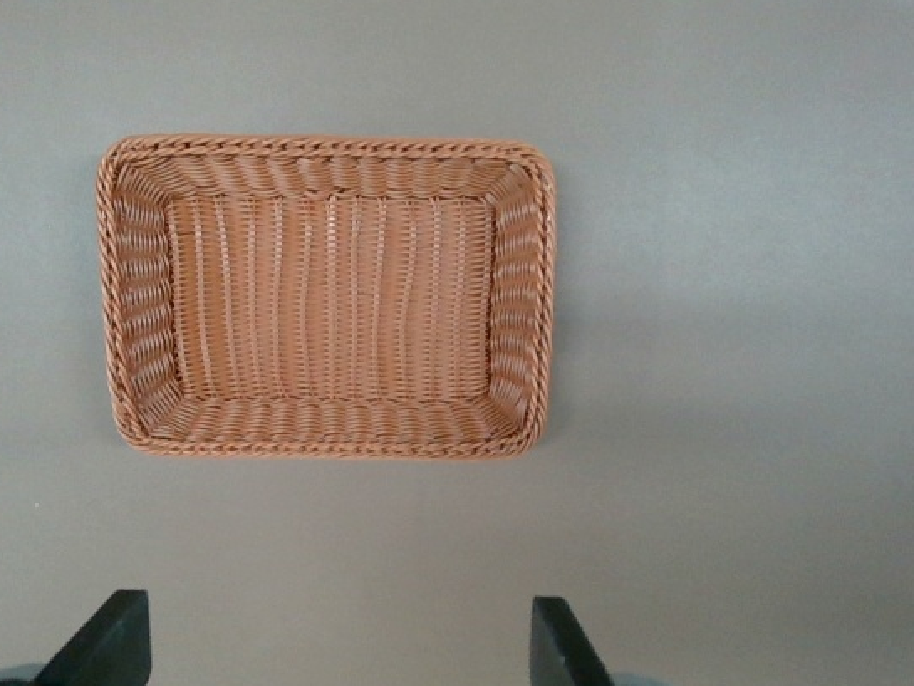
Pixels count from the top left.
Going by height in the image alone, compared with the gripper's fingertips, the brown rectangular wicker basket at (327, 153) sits higher.
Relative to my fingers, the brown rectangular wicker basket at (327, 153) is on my left.
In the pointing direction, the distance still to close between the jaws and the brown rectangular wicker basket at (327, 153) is 34 cm.
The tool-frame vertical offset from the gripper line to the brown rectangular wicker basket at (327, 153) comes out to 21 cm up.
